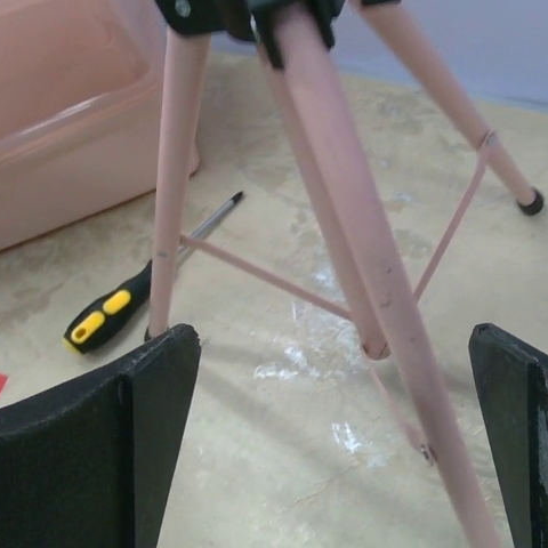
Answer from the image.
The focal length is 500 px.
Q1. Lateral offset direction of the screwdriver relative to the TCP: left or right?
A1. Left.

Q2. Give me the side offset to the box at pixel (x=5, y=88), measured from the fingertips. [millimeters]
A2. 251 millimetres to the left.

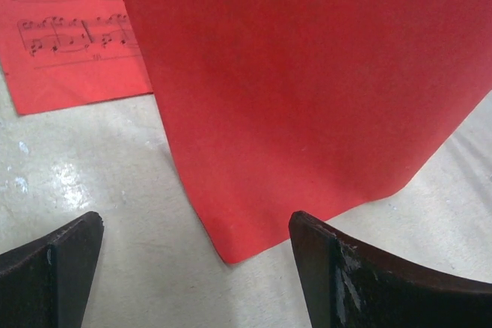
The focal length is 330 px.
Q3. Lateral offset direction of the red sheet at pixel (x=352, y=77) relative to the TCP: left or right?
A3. Right.

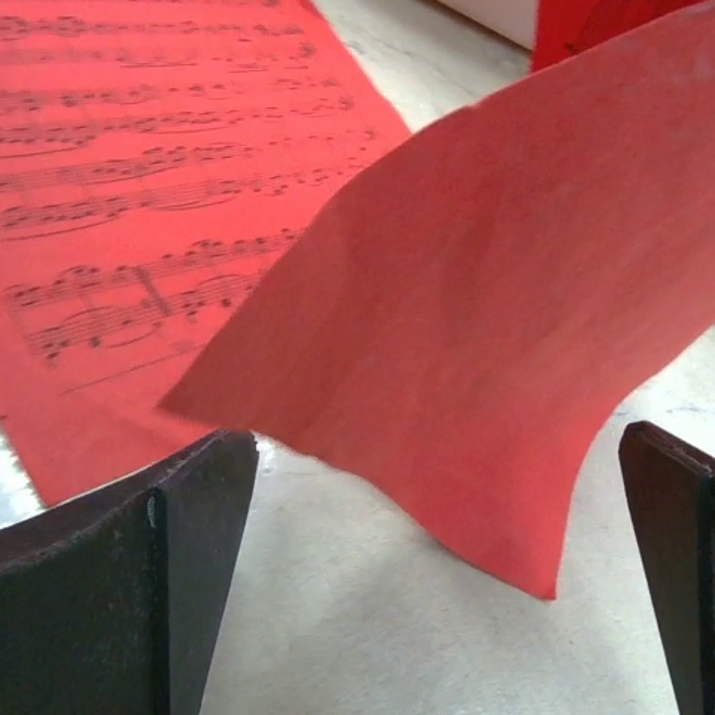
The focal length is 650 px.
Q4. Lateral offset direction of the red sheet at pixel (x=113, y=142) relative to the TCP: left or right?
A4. Left.

